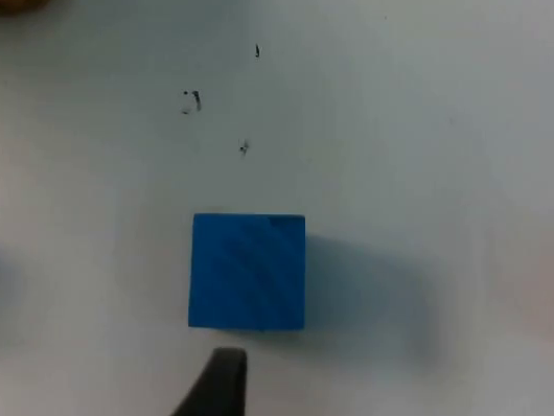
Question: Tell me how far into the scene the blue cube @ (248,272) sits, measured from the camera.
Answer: That's 270 millimeters.

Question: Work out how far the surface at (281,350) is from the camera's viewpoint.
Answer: Around 311 millimeters.

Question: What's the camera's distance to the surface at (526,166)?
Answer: 329 millimeters.

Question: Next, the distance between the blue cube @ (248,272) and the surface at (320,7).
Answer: Best guess: 163 millimeters.

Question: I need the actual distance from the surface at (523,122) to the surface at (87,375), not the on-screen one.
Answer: I'd say 255 millimeters.

